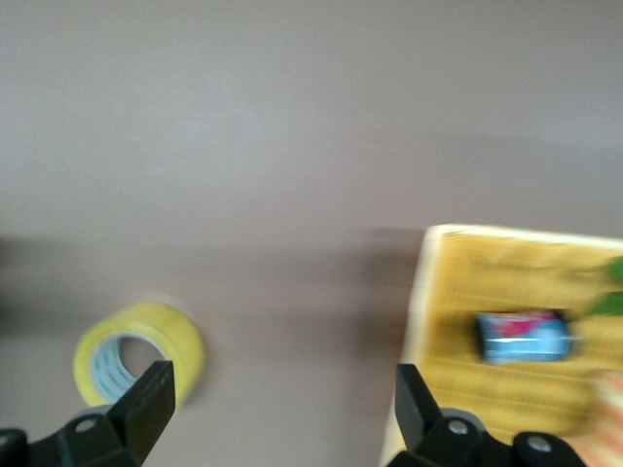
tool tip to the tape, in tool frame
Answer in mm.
202 left, 111 down, 205 forward
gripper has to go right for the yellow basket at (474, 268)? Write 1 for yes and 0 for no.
1
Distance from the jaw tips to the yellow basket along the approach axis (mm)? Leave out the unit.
209
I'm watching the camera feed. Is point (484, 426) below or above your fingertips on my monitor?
below
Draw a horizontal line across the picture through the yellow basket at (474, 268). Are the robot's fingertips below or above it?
below
